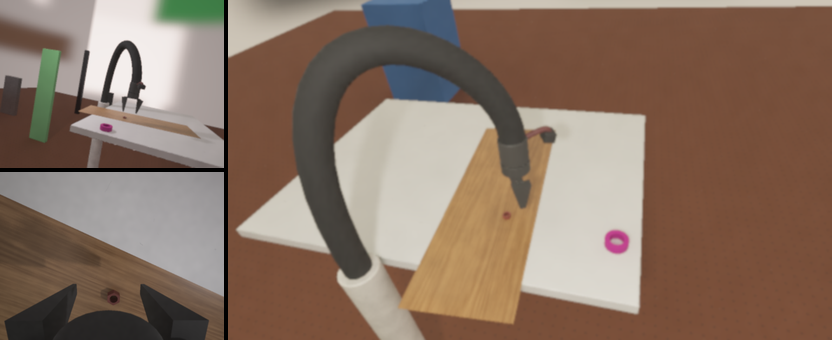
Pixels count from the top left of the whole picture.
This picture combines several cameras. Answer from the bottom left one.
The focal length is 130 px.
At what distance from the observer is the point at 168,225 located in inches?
7.66

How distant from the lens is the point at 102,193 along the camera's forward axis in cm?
17.9

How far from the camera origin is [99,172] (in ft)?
0.567

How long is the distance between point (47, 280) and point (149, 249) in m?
0.163

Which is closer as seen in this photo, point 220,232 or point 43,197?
point 43,197

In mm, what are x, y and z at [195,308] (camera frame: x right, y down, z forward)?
(146, 92, 233)

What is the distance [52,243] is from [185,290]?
0.224 m

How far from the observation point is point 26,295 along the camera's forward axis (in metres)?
0.211

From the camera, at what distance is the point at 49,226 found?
18.6 centimetres

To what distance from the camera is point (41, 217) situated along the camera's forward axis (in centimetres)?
18.3

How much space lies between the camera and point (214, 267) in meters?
0.215

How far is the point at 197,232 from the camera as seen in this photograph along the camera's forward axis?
0.653ft

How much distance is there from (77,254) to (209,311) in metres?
0.247

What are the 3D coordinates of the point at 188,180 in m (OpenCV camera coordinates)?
(0.103, -0.102, 0.180)

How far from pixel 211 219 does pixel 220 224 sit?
0.69 inches
